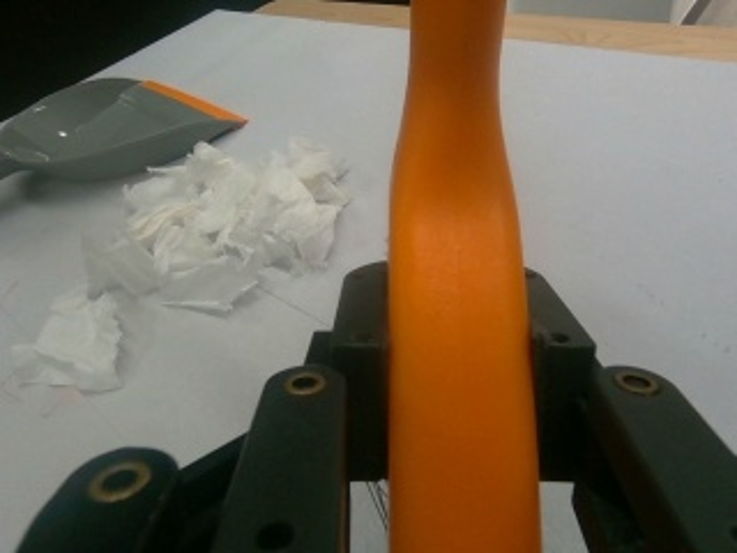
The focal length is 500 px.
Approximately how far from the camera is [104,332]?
0.269 metres

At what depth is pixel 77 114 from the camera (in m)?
0.454

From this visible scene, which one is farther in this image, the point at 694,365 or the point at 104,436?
the point at 104,436

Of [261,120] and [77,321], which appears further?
[261,120]

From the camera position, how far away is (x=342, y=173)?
1.059ft

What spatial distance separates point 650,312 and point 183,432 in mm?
202

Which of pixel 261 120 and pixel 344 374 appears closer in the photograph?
pixel 344 374

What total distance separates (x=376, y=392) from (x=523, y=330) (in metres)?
0.025

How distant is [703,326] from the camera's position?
192mm

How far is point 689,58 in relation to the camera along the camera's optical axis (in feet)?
1.089

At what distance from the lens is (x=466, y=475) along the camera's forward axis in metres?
0.068

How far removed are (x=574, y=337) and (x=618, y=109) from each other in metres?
0.289

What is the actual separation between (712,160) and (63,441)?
0.346 metres

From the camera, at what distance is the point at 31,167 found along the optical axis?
1.233 ft

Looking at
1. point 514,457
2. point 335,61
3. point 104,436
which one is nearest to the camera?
point 514,457

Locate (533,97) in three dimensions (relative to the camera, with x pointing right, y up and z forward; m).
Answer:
(0.114, 0.123, 0.339)

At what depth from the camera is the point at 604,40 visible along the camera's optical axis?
40.7 cm

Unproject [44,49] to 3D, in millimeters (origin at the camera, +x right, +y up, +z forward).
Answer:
(-348, 245, 555)

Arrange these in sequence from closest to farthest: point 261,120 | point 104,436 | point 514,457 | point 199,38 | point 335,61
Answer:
point 514,457 < point 104,436 < point 261,120 < point 335,61 < point 199,38

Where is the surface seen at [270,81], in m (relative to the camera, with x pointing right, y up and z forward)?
(-0.087, 0.174, 0.450)

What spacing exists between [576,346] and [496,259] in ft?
0.060

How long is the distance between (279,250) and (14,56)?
0.471m

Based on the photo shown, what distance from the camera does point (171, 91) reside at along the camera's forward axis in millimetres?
453
